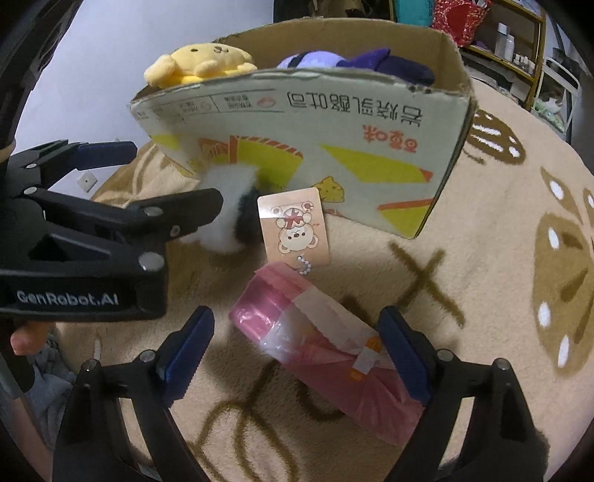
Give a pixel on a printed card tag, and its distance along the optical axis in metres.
(293, 226), 0.142 meters

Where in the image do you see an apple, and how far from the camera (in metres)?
not in view

